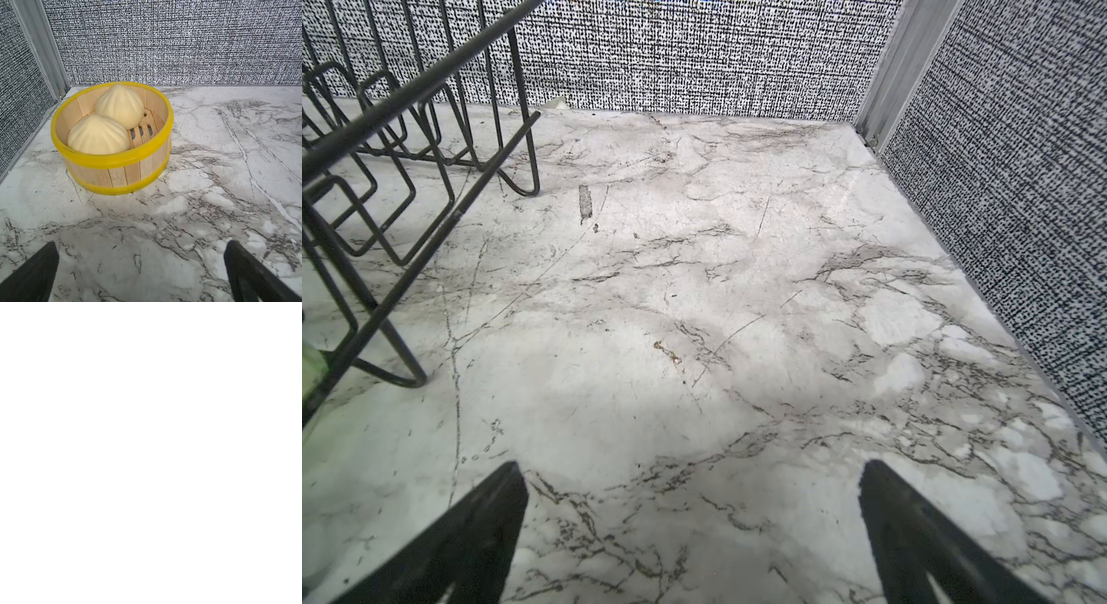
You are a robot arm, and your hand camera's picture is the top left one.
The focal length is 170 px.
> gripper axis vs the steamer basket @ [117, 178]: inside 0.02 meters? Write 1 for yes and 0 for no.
0
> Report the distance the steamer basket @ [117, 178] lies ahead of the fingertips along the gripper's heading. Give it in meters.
0.103 meters
